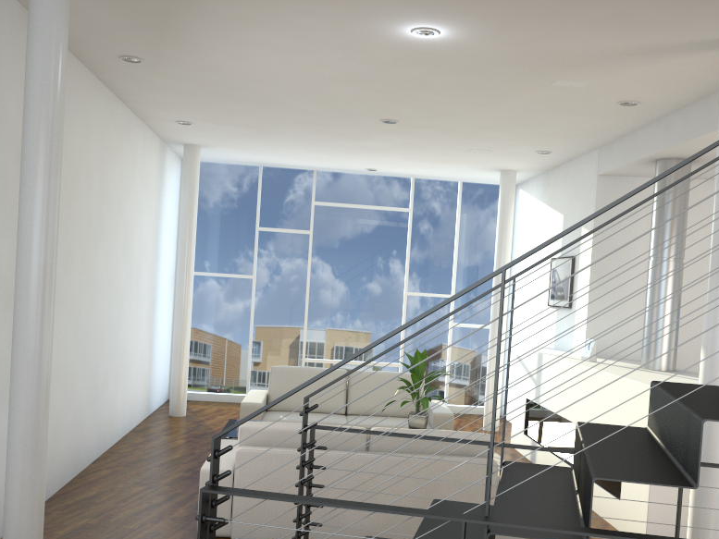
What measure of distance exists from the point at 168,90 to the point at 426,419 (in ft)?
8.69

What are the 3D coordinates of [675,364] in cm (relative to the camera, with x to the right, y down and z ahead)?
(203, 61, 518)

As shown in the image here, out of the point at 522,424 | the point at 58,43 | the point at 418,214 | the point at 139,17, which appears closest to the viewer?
the point at 58,43

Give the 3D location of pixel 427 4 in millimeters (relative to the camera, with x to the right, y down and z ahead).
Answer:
(272, -1060, 3337)

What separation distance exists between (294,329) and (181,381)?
1.49m

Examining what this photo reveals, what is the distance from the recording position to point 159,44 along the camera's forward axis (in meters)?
4.22

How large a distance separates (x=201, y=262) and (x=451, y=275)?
256cm

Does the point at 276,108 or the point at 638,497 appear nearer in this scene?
the point at 638,497

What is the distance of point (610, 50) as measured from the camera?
375cm

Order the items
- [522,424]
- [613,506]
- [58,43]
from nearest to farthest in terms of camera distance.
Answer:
[58,43]
[613,506]
[522,424]

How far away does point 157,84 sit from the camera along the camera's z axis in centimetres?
510

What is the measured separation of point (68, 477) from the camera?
4.83 meters

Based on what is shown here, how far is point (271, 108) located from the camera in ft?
18.3

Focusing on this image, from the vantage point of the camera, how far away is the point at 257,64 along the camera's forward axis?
4.45 meters

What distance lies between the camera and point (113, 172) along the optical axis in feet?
18.2

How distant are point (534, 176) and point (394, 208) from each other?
1492mm

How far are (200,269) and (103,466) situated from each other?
132 inches

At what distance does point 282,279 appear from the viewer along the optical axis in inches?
331

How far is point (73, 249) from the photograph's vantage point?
4.71 meters

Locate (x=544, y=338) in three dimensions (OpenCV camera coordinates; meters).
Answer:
(1.62, 0.61, 7.12)

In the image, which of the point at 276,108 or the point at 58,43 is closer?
the point at 58,43

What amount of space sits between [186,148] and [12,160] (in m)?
3.66

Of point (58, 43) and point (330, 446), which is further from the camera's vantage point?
point (330, 446)
